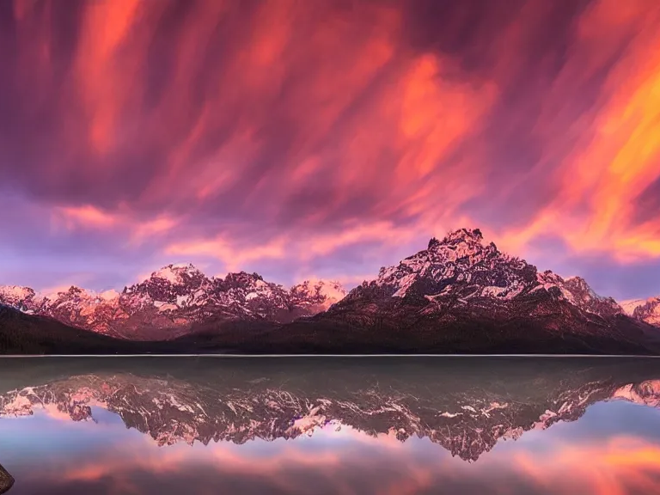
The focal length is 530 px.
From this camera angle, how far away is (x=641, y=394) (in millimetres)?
70321

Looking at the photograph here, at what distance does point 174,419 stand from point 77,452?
12.3m

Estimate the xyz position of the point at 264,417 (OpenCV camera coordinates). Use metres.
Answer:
(-5.51, 14.19, 44.13)

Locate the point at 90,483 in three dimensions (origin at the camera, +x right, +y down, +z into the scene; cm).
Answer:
(-1082, 1069, 2344)

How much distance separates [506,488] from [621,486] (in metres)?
5.48

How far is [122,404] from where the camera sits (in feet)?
174

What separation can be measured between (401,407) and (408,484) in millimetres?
27415

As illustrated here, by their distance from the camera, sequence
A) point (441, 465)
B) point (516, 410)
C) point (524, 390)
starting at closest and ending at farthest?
point (441, 465) → point (516, 410) → point (524, 390)

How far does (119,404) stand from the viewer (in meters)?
53.0

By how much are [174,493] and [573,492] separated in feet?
57.0

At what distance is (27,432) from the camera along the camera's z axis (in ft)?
118

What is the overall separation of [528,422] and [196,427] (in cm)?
2641

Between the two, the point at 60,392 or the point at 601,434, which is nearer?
the point at 601,434

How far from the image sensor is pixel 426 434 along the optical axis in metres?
37.6

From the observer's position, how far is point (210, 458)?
29138 millimetres

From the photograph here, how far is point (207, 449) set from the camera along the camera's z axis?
31.3 metres

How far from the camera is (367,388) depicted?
239ft

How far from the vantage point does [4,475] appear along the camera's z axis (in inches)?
895

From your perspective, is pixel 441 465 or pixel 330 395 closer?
pixel 441 465

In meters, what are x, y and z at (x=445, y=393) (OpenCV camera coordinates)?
(14.15, 18.05, 66.77)

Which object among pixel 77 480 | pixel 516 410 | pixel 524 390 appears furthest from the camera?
pixel 524 390

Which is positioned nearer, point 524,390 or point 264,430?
point 264,430

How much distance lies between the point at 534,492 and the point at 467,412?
25461mm
